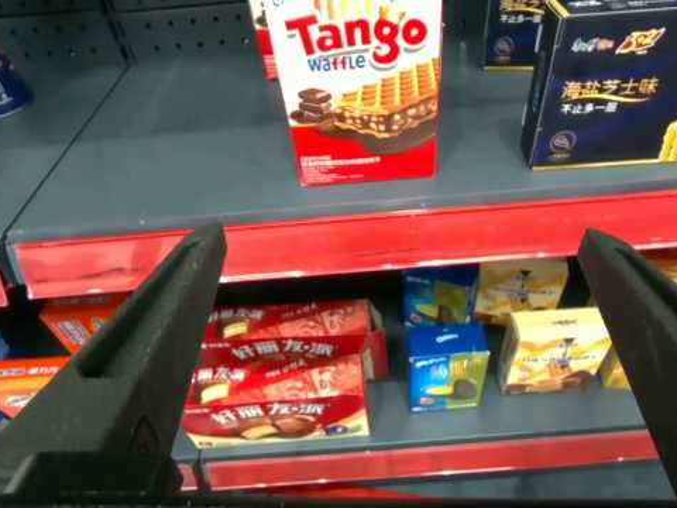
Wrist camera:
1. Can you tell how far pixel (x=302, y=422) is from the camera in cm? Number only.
52.5
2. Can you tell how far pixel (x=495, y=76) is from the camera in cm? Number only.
40.1
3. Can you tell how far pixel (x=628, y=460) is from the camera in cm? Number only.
58.5
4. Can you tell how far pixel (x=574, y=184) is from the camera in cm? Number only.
28.8
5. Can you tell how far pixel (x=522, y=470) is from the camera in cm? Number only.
59.0
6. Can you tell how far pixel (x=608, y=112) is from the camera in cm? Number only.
27.0
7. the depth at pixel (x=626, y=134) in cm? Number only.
28.1
